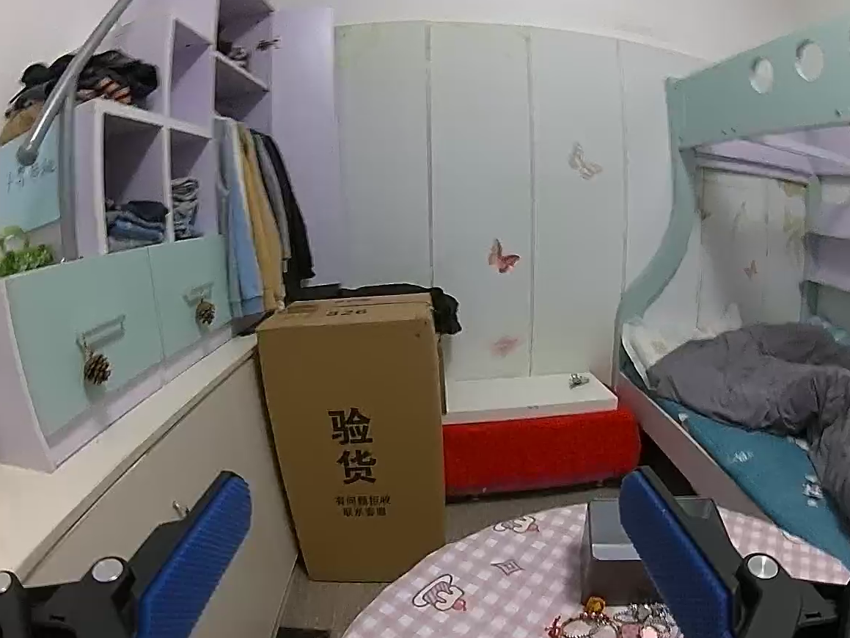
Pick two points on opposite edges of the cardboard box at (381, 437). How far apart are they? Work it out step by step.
Physical size ≈ 44.4 cm
Opposite edges: (275, 448), (441, 432)
Size in pixels = √((441 − 275)² + (448 − 432)²) = 167 px
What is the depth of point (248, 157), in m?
1.15
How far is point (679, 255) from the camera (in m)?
1.72
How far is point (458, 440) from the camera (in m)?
1.53
